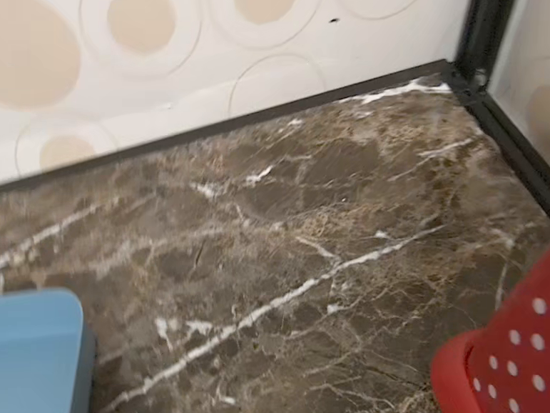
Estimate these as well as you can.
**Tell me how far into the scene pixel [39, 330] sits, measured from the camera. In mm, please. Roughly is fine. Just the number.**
340

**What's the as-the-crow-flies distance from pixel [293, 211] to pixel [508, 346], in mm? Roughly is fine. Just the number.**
202

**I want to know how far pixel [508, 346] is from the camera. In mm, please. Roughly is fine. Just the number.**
229

